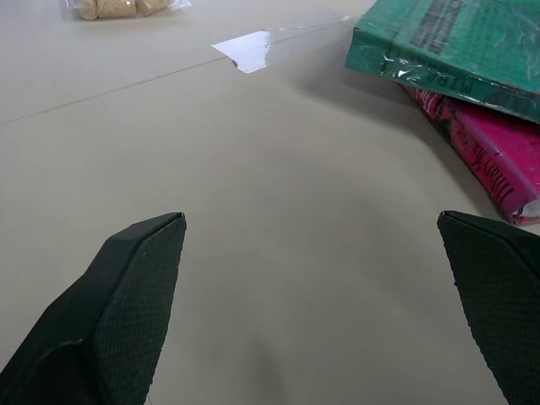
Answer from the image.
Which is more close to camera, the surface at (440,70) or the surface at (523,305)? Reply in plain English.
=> In the comparison between the surface at (440,70) and the surface at (523,305), the closer to the camera is the surface at (523,305).
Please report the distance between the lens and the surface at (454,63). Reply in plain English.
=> The distance from the camera to the surface at (454,63) is 21.6 centimetres.
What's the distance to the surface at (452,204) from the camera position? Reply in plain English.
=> The camera's distance to the surface at (452,204) comes out to 19.6 centimetres.
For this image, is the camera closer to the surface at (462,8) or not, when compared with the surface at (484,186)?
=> no
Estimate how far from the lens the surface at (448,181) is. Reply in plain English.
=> From the lens, the surface at (448,181) is about 20.9 centimetres away.
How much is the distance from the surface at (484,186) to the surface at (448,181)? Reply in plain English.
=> distance from the surface at (484,186) to the surface at (448,181) is roughly 2.1 centimetres
